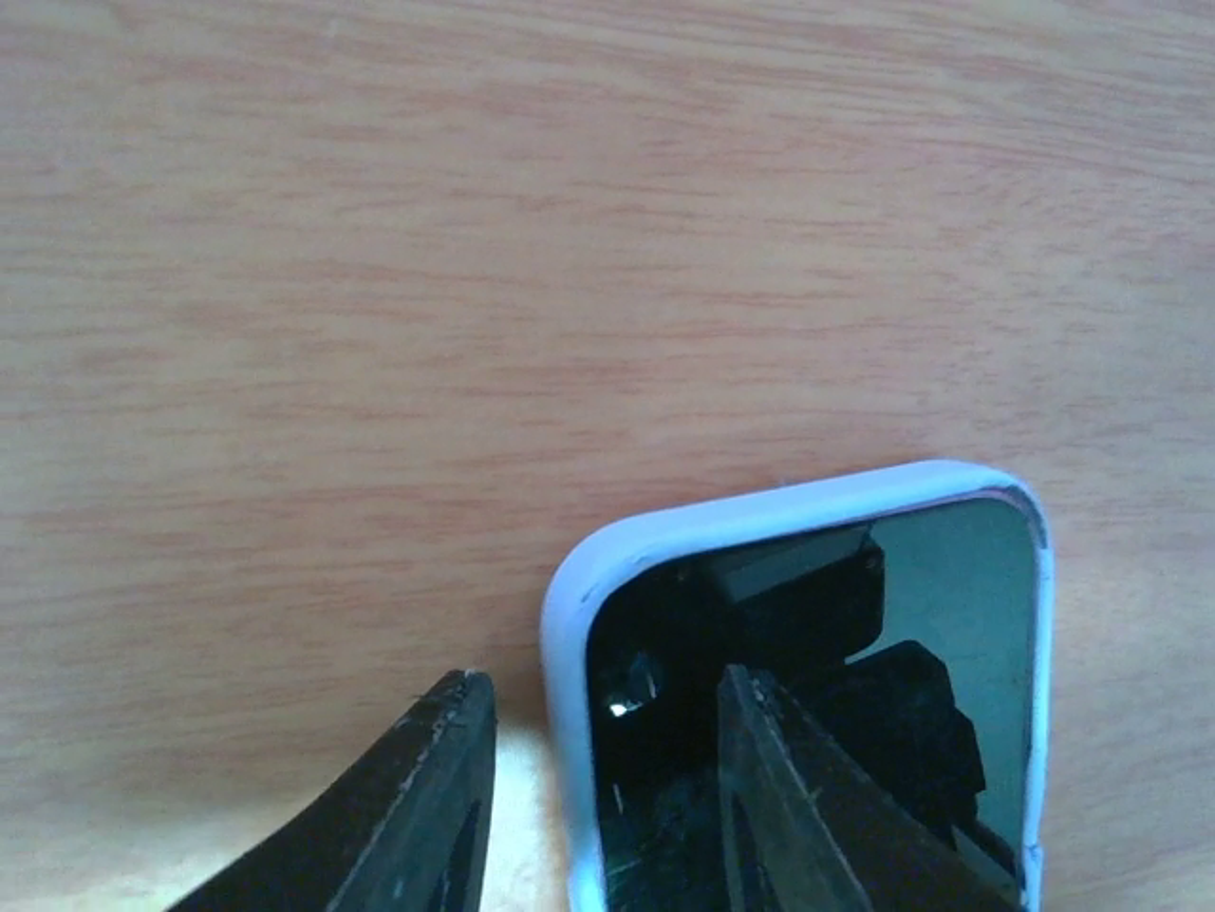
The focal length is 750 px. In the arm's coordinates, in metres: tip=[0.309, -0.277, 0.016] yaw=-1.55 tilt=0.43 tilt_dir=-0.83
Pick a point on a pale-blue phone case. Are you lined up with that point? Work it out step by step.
Pale-blue phone case: at (564, 627)
Where the gripper would land: (606, 713)
Offset right in the image ≈ -0.006 m
Offset up in the image ≈ 0.014 m
Image right, in the arm's axes = (cos(yaw), sin(yaw)) = (cos(-1.55), sin(-1.55)) = (0.021, -1.000)
Image up, in the arm's axes = (-sin(yaw), cos(yaw)) = (1.000, 0.021)
Move = offset right × image right + offset up × image up = -0.006 × (0.021, -1.000) + 0.014 × (1.000, 0.021) = (0.014, 0.006) m
New position = tip + move = (0.309, -0.277) + (0.014, 0.006) = (0.323, -0.271) m
Distance to move = √(0.014² + 0.006²) = 0.015 m
Lined up (within 0.02 m)? 0.015 < 0.02, so yes
